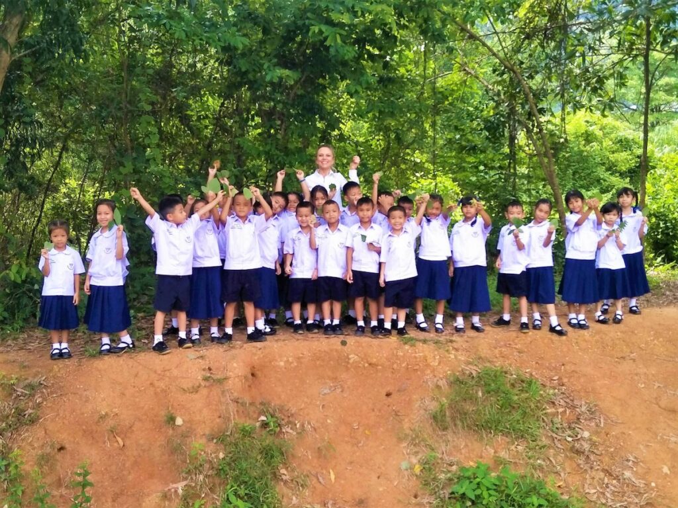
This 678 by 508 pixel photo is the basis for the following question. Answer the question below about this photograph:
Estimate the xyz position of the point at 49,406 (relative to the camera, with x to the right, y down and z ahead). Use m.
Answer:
(-2.45, 1.30, 5.09)

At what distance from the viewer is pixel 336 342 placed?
5891mm

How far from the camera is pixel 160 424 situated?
504 centimetres

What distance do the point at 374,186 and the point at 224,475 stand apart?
3.41 metres

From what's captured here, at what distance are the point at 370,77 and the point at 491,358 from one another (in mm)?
3621

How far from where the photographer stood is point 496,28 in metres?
10.5

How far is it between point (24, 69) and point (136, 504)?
17.3 feet

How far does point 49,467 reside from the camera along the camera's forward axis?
475cm

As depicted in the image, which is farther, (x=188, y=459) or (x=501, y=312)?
(x=501, y=312)

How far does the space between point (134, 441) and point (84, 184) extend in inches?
204

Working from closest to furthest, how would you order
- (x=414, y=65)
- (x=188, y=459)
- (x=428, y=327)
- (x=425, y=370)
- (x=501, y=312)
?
(x=188, y=459), (x=425, y=370), (x=428, y=327), (x=501, y=312), (x=414, y=65)

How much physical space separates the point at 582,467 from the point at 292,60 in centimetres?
554

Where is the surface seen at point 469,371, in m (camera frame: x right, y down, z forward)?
(1.25, 1.13, 5.75)

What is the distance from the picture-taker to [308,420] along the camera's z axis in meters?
5.26

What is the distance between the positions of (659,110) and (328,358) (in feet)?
30.0

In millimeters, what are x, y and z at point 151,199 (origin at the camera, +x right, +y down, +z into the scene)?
(-2350, -684, 7512)

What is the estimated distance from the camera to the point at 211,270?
19.5 feet

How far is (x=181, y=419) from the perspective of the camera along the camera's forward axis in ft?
16.6

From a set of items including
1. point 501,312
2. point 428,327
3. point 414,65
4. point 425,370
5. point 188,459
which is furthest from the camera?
point 414,65

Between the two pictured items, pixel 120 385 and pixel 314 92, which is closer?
pixel 120 385

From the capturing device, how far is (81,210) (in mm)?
8891

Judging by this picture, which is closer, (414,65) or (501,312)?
(501,312)

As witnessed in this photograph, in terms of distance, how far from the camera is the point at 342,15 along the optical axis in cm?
625
